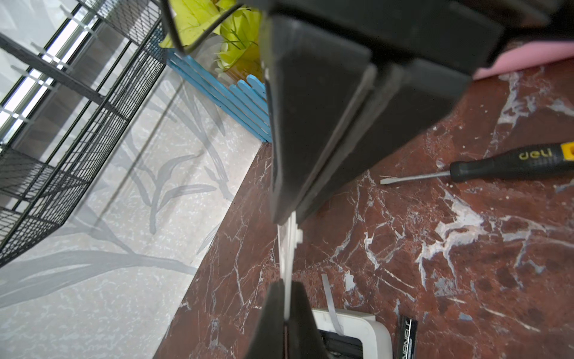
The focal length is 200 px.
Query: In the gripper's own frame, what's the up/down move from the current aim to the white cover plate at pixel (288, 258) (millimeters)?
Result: 21mm up
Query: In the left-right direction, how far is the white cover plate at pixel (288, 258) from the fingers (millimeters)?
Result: 1mm right
